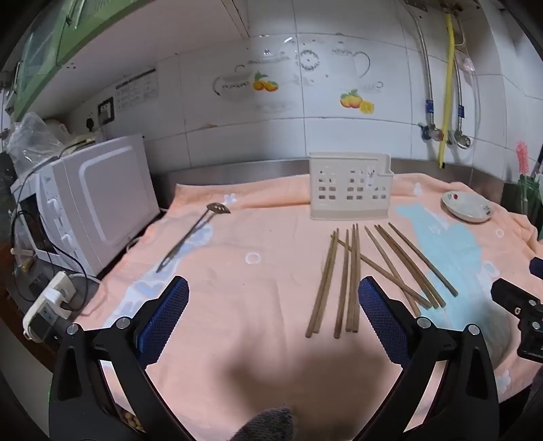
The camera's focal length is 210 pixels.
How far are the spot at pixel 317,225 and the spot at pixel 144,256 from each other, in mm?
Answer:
374
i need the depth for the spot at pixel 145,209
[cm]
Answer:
48.0
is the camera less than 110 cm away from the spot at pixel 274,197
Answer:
Yes
